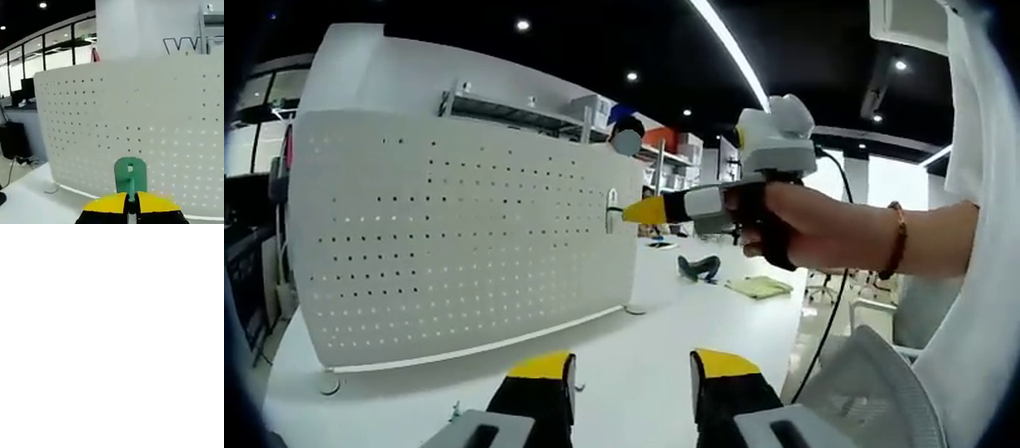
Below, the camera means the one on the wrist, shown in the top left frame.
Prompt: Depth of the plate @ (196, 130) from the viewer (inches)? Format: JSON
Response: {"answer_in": 12.5}

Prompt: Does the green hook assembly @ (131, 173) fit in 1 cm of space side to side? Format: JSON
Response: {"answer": false}

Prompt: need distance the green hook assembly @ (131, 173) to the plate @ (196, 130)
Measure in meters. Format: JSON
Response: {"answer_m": 0.223}

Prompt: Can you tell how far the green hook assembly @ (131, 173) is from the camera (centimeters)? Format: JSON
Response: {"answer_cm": 13.0}

